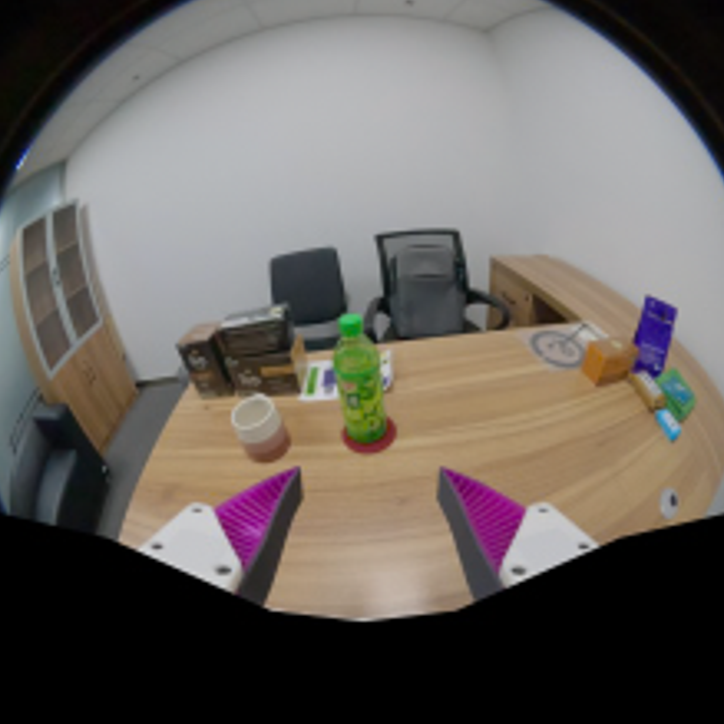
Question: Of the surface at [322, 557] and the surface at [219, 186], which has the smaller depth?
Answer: surface at [322, 557]

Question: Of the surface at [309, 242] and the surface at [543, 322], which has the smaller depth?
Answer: surface at [543, 322]

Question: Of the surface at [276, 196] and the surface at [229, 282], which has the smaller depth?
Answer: surface at [276, 196]

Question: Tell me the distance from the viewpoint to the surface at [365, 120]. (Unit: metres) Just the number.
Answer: 1.12

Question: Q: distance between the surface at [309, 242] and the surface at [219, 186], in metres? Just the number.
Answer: 0.65

